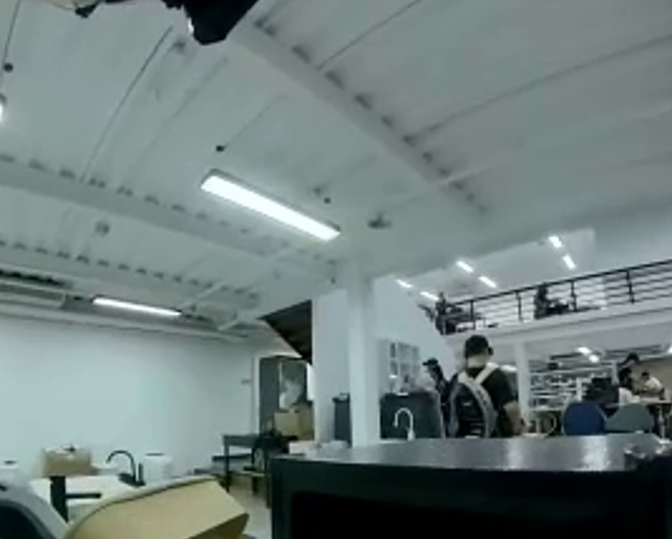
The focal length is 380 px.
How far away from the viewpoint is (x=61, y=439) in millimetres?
5114

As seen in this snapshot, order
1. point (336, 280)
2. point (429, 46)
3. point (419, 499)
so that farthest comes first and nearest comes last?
point (336, 280) > point (429, 46) > point (419, 499)

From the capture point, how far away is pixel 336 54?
2.432 metres

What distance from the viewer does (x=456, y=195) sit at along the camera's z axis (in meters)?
3.765

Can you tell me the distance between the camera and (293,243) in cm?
498.1

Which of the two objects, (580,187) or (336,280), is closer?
(580,187)

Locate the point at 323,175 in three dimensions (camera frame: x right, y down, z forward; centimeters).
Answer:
(-11.8, -87.6, 364.4)

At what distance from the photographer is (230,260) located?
5414 mm

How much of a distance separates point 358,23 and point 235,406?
18.566ft

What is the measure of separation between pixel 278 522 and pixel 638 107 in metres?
3.583

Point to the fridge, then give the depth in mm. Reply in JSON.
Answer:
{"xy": [570, 510], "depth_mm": 219}

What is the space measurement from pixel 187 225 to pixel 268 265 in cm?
142.8

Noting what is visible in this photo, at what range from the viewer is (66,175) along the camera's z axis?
3.429 m

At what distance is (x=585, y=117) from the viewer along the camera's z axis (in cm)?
273.5

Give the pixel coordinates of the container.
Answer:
(154,537)

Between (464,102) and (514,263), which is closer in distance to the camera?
(464,102)

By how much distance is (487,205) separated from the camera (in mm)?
4102

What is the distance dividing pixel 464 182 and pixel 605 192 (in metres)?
1.419

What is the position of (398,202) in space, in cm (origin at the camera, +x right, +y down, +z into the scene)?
(61.7, -67.5, 388.3)
